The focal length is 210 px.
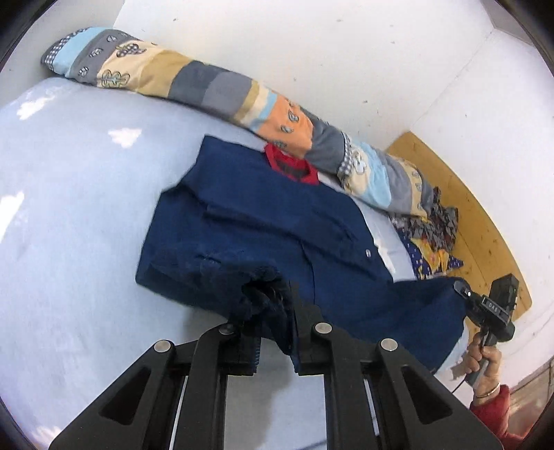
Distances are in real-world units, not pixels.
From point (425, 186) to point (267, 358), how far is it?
3.178ft

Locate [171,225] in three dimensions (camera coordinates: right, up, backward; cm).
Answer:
(-14.7, 1.1, -27.8)

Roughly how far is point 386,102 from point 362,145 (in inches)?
19.28

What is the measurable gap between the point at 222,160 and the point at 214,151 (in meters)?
0.033

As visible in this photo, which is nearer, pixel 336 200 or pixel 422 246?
pixel 336 200

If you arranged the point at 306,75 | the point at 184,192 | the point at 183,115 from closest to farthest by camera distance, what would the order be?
the point at 184,192, the point at 183,115, the point at 306,75

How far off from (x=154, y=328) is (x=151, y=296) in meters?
0.040

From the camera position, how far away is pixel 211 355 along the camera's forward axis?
6.2 cm

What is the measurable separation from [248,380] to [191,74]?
746 mm

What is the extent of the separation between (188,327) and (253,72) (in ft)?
3.817

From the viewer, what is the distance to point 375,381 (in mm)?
57

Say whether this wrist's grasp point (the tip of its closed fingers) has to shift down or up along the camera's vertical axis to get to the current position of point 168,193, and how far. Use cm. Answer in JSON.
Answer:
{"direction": "up", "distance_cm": 10.0}

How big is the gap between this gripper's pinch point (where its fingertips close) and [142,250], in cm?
20.2

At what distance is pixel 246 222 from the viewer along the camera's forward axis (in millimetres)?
370

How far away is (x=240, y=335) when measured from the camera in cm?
7.8

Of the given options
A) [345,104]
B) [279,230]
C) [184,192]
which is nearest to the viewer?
[184,192]

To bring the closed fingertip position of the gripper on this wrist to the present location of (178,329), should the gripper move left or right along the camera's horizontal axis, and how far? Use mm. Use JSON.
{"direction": "left", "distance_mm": 117}

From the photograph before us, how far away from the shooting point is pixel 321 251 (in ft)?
1.432

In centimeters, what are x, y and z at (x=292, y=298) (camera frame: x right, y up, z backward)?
(0.8, -2.9, -9.3)

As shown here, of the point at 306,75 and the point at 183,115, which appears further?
the point at 306,75

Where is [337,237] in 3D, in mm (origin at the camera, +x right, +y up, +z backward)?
(149, -12, -500)

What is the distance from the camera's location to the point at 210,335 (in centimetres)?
7.3

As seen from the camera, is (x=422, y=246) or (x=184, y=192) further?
(x=422, y=246)

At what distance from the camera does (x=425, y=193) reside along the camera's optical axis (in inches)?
30.74

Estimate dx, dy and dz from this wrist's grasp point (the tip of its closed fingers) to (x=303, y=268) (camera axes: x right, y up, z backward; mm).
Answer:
(51, -29, -251)

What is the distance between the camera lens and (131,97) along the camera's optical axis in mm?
438

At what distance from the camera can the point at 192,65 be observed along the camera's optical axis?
0.482 m
